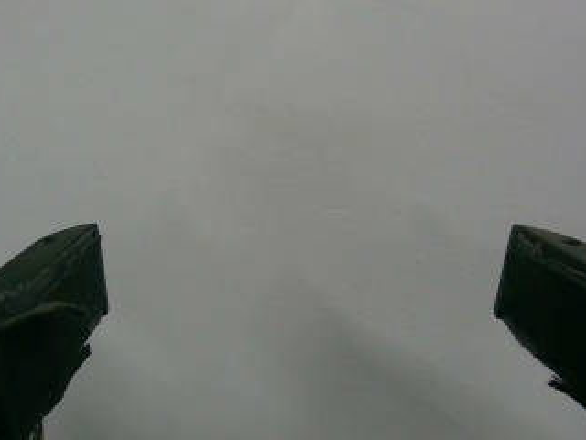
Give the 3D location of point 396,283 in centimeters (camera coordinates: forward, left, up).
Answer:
(15.5, -3.9, -2.4)

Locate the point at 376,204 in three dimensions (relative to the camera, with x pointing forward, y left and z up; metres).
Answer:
(0.169, -0.034, 0.007)

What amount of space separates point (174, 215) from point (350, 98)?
0.330 ft

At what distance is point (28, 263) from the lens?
6.6cm

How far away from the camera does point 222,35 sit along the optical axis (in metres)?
0.211

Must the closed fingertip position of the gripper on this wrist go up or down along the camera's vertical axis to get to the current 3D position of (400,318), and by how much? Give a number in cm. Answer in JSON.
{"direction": "down", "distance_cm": 2.9}

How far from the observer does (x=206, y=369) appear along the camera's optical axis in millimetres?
138

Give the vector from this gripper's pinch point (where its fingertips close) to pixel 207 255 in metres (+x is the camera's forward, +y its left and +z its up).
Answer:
(0.043, 0.034, -0.008)

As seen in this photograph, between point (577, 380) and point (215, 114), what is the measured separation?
0.163 meters

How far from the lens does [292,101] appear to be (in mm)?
192

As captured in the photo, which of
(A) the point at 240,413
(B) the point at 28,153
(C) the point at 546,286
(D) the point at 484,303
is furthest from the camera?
(B) the point at 28,153

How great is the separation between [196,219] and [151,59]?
0.324 ft

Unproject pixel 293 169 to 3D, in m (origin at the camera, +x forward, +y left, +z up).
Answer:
(0.175, 0.000, 0.022)

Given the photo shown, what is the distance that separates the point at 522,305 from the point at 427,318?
2.71 inches

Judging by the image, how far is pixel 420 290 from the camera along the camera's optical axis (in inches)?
6.06

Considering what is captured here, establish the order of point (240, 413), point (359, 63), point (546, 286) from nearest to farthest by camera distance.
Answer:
point (546, 286), point (240, 413), point (359, 63)

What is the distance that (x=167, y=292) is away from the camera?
149 millimetres

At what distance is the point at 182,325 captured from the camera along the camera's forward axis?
0.144 metres

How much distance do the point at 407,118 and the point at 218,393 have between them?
143mm

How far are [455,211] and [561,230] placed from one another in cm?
4.2

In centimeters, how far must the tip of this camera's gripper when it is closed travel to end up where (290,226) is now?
5.1

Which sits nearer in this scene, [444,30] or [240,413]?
[240,413]

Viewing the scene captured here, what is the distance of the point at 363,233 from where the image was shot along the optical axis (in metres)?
0.163

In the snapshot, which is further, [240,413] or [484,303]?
[484,303]

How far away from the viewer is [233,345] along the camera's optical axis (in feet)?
0.465

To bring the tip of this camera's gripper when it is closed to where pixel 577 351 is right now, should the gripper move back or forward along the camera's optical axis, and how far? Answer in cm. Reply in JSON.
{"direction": "back", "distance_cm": 4.1}

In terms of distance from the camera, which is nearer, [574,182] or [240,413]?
[240,413]
